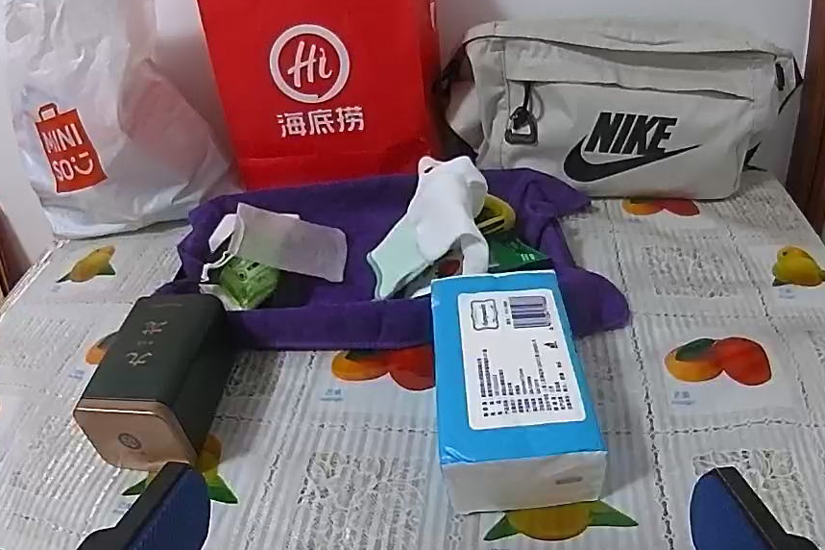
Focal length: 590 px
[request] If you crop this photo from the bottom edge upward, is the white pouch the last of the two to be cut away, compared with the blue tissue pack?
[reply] yes
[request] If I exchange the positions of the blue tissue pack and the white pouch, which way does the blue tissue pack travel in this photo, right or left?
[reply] left
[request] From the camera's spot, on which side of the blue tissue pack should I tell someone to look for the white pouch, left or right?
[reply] left
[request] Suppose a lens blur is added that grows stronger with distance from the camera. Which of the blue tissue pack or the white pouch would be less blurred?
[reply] the blue tissue pack
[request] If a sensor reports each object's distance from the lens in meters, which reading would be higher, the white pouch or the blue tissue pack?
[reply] the white pouch
